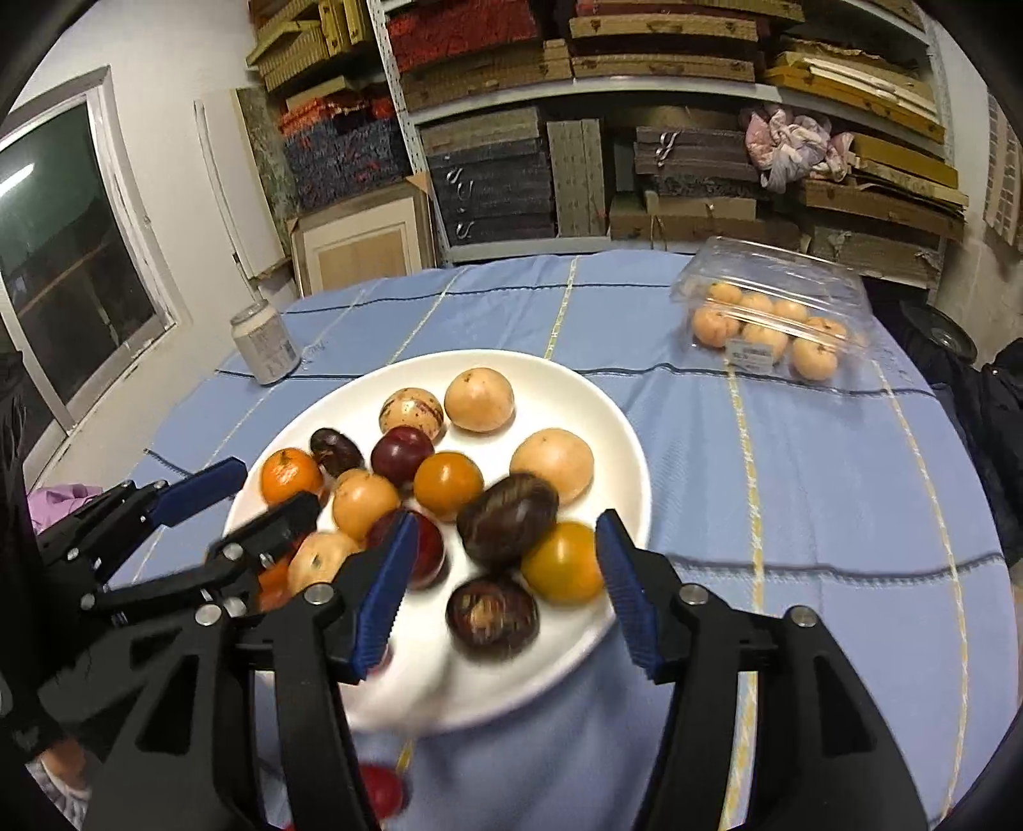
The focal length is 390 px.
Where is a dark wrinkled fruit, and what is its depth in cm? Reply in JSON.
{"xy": [513, 514], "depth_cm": 15.4}
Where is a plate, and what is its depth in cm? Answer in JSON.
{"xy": [428, 691], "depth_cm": 14.3}
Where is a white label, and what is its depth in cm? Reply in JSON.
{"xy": [747, 356], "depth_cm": 26.4}
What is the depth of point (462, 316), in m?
0.424
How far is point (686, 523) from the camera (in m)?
0.194
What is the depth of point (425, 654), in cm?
16.1
